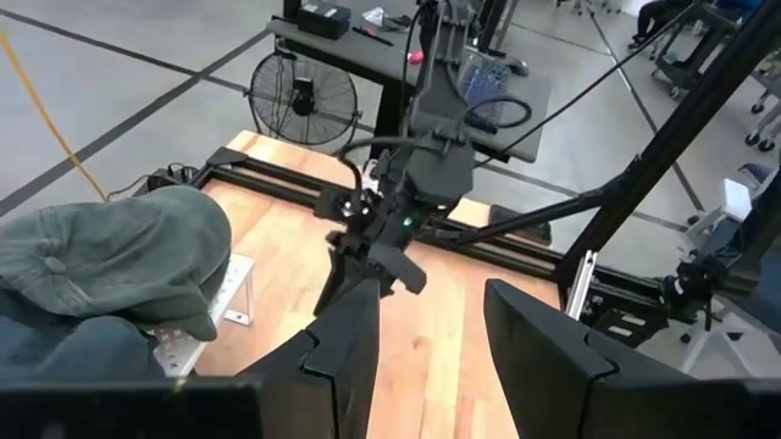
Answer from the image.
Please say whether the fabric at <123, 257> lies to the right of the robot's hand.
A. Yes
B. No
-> B.
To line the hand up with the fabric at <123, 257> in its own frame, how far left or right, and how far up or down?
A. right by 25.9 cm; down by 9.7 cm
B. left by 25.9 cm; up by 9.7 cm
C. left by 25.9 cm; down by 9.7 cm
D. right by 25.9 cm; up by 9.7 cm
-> C.
